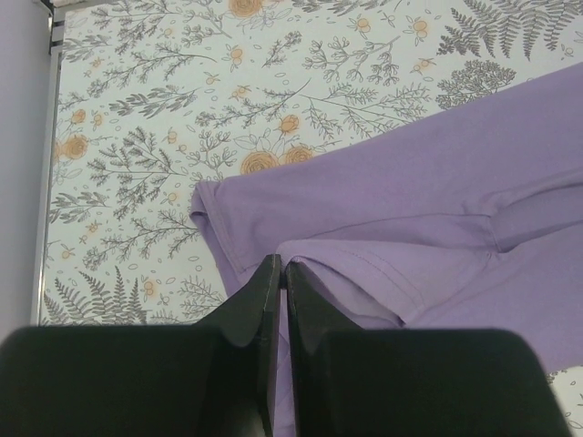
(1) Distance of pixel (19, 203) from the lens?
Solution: 408 mm
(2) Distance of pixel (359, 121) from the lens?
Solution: 353 mm
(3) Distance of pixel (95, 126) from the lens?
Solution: 408 mm
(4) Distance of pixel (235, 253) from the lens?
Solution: 331 mm
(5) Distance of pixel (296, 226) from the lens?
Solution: 336 mm
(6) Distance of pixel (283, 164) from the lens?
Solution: 359 mm
